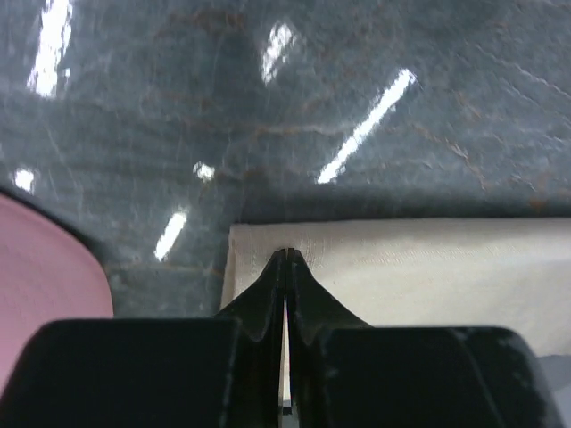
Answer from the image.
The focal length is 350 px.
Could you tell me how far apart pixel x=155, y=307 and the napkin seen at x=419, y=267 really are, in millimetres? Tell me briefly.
The straight-line distance between pixel x=155, y=307 and the napkin seen at x=419, y=267 is 146 millimetres.
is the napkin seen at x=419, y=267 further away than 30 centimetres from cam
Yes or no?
No.
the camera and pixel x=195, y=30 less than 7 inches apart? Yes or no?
Yes.
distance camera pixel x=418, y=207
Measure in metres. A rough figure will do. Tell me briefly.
Pixel x=418, y=207 has a depth from the camera of 0.18 metres.
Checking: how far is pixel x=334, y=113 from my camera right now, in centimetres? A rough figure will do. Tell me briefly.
Measured from the camera, pixel x=334, y=113 is 13 centimetres away.
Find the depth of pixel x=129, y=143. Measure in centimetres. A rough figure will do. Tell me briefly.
Looking through the camera, pixel x=129, y=143 is about 12 centimetres away.
